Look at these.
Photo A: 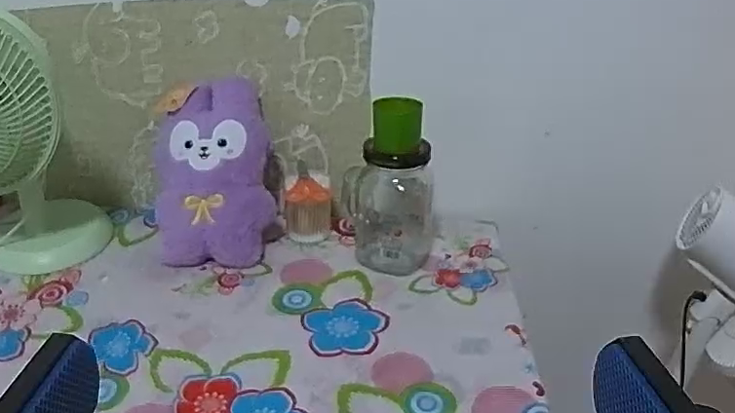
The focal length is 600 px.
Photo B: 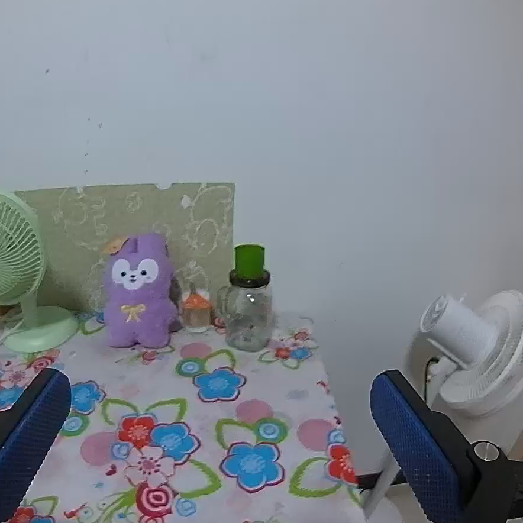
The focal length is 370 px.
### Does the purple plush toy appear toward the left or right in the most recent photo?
left

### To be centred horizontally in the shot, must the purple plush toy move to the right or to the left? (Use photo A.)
right

